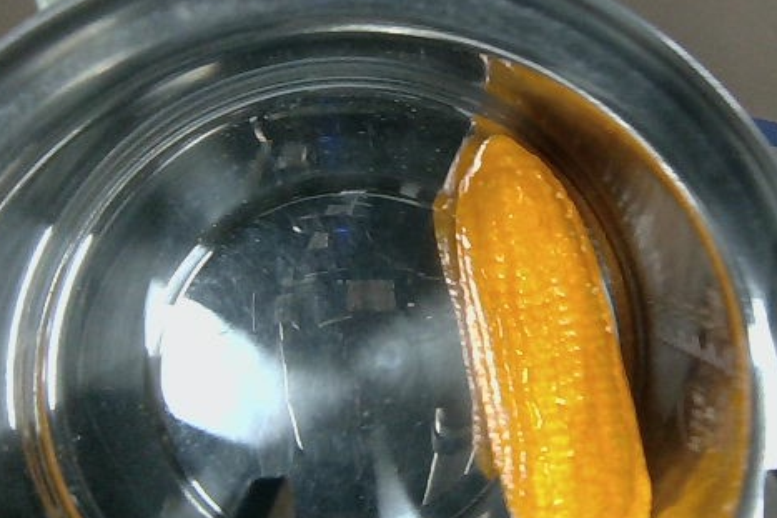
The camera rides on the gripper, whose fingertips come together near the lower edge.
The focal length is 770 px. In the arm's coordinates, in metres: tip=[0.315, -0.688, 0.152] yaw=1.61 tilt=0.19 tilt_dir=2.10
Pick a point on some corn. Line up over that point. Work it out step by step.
Corn: at (554, 420)
Going straight down, the gripper lands at: (446, 375)
Error right in the image ≈ 0.024 m
Error up in the image ≈ -0.003 m
Image right, in the arm's axes = (cos(yaw), sin(yaw)) = (cos(1.61), sin(1.61)) = (-0.039, 0.999)
Image up, in the arm's axes = (-sin(yaw), cos(yaw)) = (-0.999, -0.039)
Move = error right · image right + error up · image up = 0.024 · (-0.039, 0.999) + (-0.003) · (-0.999, -0.039) = (0.002, 0.024) m
Goal = tip + move = (0.315, -0.688) + (0.002, 0.024) = (0.317, -0.664) m
Distance to move = √(0.002² + 0.024²) = 0.024 m
Lined up already (within 0.02 m)? 0.024 ≥ 0.02, so no
